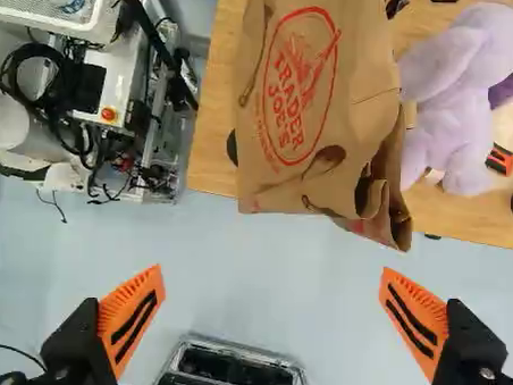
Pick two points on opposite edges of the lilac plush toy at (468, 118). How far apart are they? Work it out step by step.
True span ≈ 29.5 cm
Edge pixels: (468, 7), (468, 194)
Apparent span = 194 - 7 = 187 px
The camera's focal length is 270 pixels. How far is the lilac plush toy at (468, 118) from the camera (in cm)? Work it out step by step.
Distance from the camera = focal length * true span / apparent span = 270 * 29.5 / 187 = 42.6 cm
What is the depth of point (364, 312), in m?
1.26
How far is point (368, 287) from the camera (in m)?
1.26
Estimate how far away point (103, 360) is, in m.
0.12
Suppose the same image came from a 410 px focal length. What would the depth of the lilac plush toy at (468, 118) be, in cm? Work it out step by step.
Distance from the camera = focal length * true span / apparent span = 410 * 29.5 / 187 = 64.7 cm
